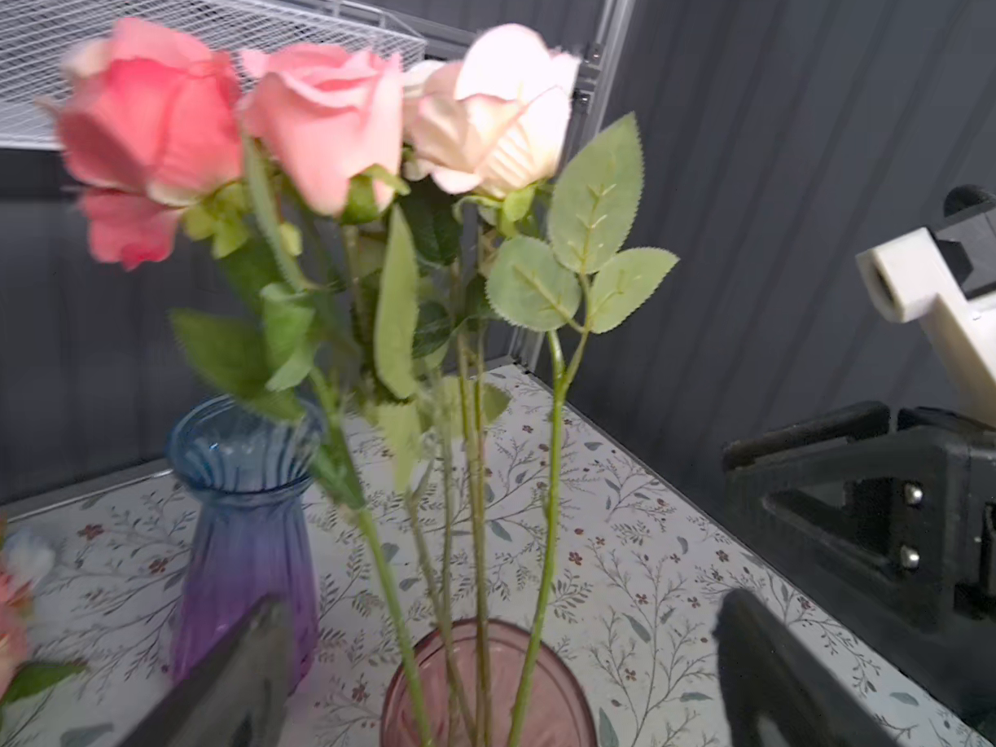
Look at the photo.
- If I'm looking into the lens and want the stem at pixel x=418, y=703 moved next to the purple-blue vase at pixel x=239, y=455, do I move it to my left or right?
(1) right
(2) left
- 1
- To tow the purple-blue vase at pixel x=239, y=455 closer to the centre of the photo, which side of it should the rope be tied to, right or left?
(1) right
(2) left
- 1
